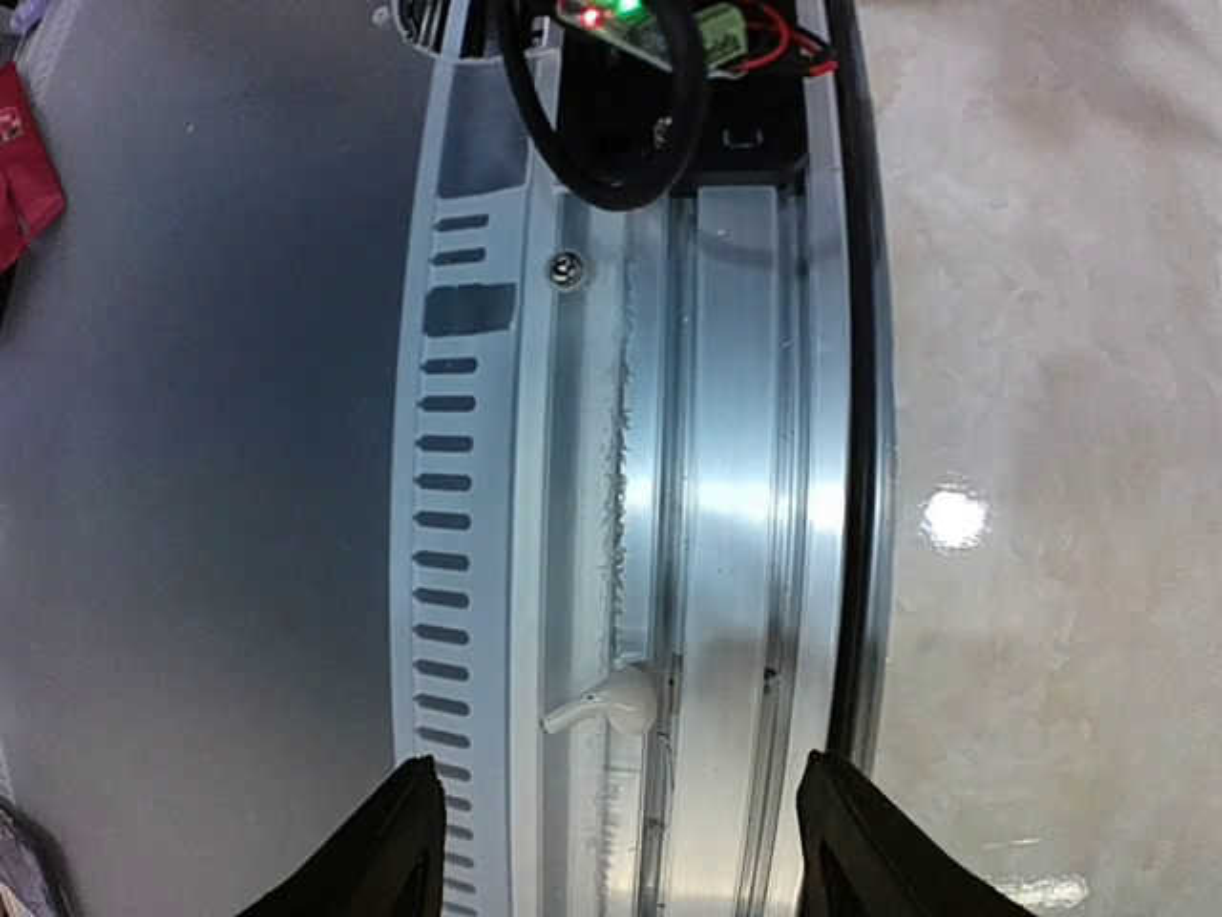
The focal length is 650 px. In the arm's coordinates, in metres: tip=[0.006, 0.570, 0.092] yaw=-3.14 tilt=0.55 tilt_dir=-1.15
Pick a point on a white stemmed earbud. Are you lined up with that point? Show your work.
White stemmed earbud: at (625, 698)
Where the gripper would land: (685, 673)
Error right in the image ≈ -0.016 m
Error up in the image ≈ -0.008 m
Image right, in the arm's axes = (cos(yaw), sin(yaw)) = (cos(-3.14), sin(-3.14)) = (-1.000, -0.002)
Image up, in the arm's axes = (-sin(yaw), cos(yaw)) = (0.002, -1.000)
Move = error right × image right + error up × image up = -0.016 × (-1.000, -0.002) + (-0.008) × (0.002, -1.000) = (0.016, 0.008) m
New position = tip + move = (0.006, 0.570) + (0.016, 0.008) = (0.022, 0.578) m
Distance to move = √(0.016² + 0.008²) = 0.018 m
Lined up (within 0.02 m)? 0.018 < 0.02, so yes
